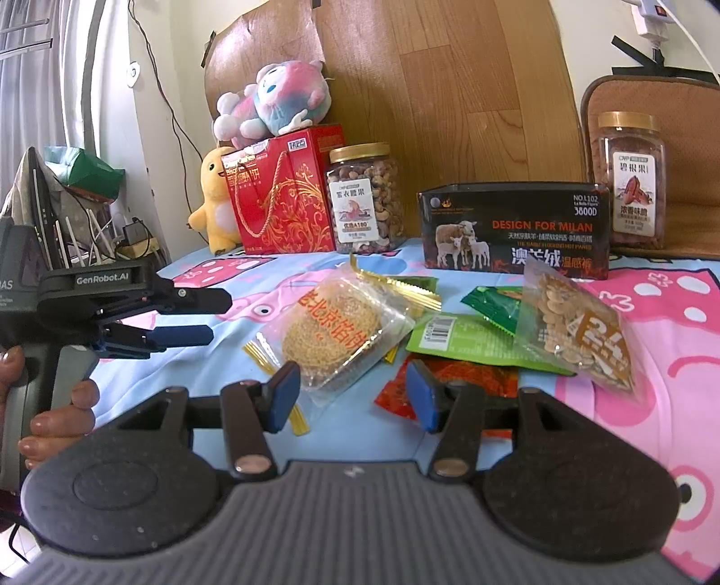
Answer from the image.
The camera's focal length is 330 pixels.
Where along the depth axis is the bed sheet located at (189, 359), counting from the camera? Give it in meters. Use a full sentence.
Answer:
The bed sheet located at (189, 359) lies at roughly 0.275 meters from the camera.
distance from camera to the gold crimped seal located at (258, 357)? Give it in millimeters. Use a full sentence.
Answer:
From the viewpoint of this photo, the gold crimped seal located at (258, 357) is 226 millimeters away.
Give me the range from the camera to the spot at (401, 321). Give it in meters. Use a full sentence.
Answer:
The spot at (401, 321) sits 0.198 meters from the camera.
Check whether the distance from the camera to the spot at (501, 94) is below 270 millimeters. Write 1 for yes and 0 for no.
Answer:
0
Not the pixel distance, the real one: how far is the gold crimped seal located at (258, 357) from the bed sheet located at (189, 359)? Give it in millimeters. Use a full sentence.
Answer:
The distance from the gold crimped seal located at (258, 357) to the bed sheet located at (189, 359) is 97 millimeters.
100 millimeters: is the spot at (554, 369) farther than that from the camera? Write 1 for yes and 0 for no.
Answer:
1
